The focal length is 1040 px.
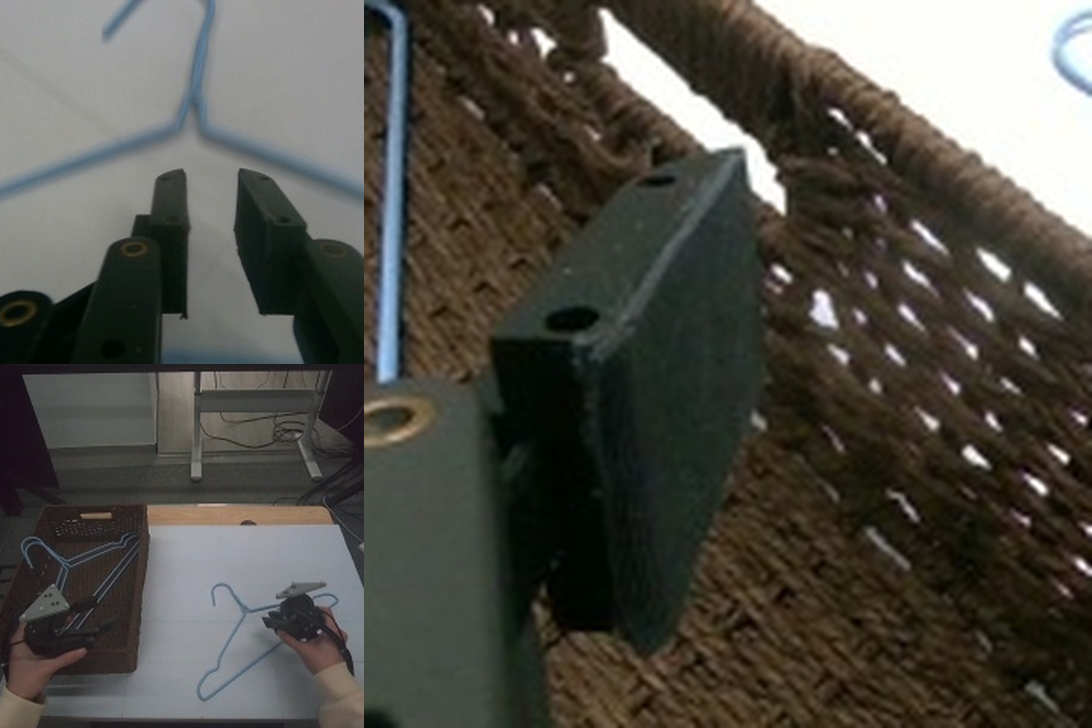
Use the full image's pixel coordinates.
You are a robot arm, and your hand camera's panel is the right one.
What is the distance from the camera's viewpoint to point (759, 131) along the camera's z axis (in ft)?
0.69

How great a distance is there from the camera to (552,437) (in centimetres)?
8.3

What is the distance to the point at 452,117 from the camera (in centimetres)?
34.8

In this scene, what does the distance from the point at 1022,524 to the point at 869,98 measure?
0.280ft

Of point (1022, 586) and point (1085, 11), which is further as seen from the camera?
point (1085, 11)

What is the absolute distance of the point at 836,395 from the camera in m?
0.23

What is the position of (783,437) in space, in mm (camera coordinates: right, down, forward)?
(15, 19, 266)

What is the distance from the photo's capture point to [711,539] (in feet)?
0.83

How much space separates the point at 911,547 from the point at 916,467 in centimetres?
3.6

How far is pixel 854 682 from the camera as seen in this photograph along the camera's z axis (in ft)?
0.75

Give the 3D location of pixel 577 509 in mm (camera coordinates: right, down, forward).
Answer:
(-11, 11, 85)

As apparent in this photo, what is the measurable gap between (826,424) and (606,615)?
163 mm

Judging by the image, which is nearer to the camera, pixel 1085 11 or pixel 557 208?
pixel 557 208

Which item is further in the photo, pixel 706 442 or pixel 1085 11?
pixel 1085 11

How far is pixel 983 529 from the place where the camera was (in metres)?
0.21

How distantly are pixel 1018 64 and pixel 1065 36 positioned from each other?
2.7 centimetres

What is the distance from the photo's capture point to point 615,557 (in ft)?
0.28
